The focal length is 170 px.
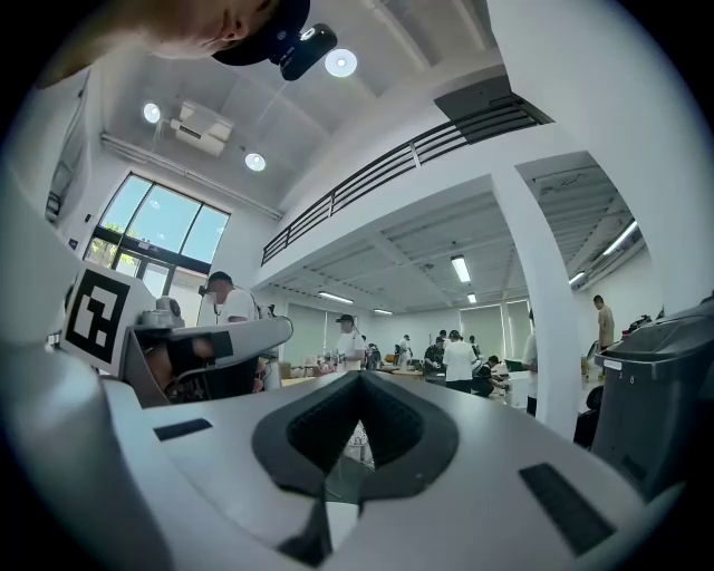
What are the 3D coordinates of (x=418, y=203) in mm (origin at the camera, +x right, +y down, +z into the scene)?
(551, -790, 1436)

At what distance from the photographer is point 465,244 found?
2.397 m

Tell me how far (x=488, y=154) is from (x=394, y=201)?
0.989 metres

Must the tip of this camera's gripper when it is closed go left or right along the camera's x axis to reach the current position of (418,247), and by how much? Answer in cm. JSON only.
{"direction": "right", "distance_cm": 94.9}

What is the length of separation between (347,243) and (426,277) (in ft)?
7.350

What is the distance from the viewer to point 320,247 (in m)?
2.262

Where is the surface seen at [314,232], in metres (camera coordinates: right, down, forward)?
(-0.713, -0.862, 2.504)

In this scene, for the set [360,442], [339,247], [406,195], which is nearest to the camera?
[360,442]

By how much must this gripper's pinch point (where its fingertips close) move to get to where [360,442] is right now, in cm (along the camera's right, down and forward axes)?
(1.3, 100.4, 81.1)

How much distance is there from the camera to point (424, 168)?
1.435 meters

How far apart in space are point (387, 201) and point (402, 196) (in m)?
0.172

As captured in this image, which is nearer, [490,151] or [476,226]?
[490,151]

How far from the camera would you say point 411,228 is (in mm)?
2133

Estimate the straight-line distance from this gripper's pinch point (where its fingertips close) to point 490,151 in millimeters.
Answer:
1920

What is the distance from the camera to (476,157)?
108.5cm

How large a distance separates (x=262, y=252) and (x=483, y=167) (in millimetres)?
5153

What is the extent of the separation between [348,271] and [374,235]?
1.540 meters

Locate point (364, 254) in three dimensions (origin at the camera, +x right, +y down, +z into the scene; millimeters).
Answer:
(74, -571, 2873)

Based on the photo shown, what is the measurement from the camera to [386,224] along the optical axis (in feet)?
5.808

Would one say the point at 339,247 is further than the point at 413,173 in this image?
Yes

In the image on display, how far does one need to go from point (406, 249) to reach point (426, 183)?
4.370ft

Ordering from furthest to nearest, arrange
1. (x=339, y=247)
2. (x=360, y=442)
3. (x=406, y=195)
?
(x=339, y=247)
(x=406, y=195)
(x=360, y=442)

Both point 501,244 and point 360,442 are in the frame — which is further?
point 501,244

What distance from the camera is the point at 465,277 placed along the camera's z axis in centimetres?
279.4

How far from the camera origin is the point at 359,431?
102.4 cm

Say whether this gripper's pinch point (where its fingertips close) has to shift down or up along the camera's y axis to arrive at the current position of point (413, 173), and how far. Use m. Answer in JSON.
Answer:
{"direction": "up", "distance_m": 1.246}

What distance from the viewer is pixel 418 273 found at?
3.373 metres
